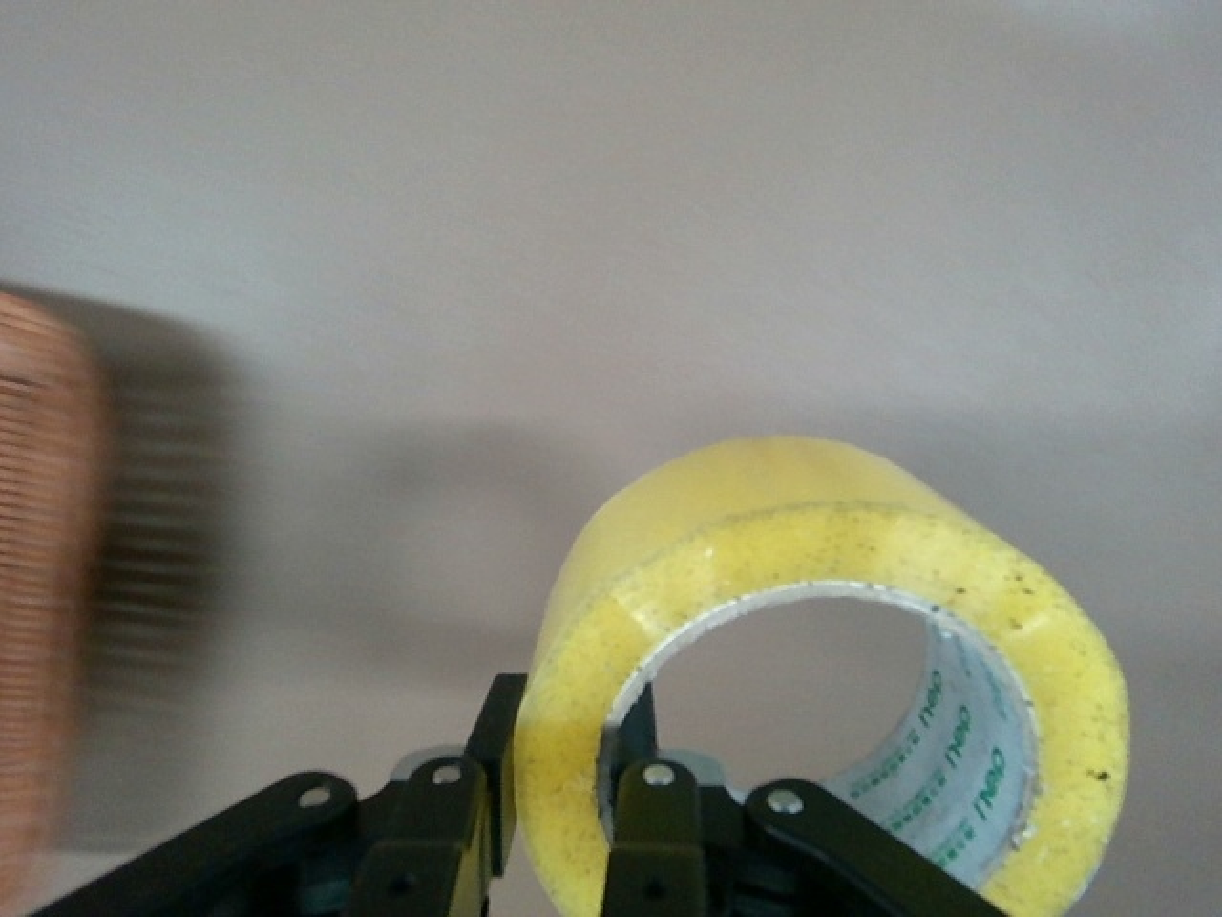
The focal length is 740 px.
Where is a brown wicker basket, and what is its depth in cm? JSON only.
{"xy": [52, 419], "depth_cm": 25.3}
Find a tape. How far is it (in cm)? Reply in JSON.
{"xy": [999, 774], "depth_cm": 13.3}
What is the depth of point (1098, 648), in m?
0.116
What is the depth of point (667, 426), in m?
0.336
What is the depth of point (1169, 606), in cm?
37.0
